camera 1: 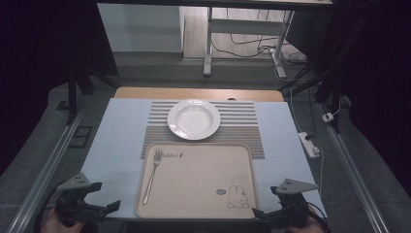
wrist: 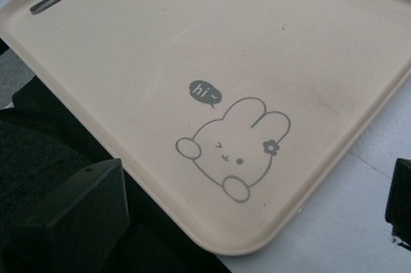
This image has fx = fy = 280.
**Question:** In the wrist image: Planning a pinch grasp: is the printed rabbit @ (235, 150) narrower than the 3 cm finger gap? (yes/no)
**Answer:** No.

